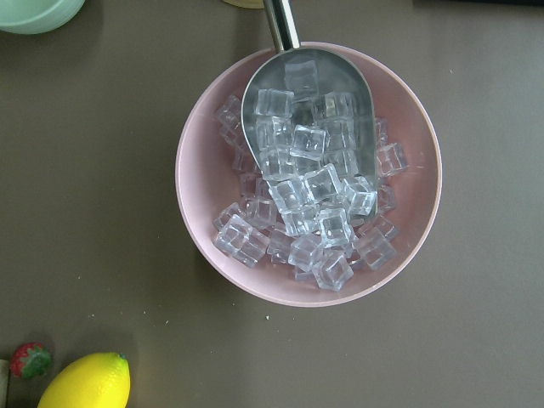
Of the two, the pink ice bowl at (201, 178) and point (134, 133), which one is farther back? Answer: point (134, 133)
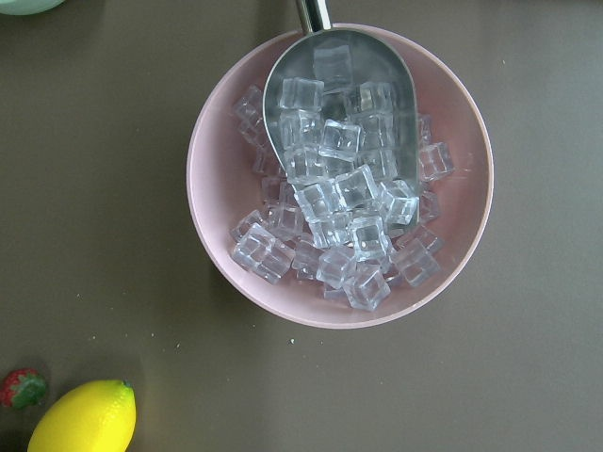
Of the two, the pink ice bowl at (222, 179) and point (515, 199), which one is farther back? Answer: point (515, 199)
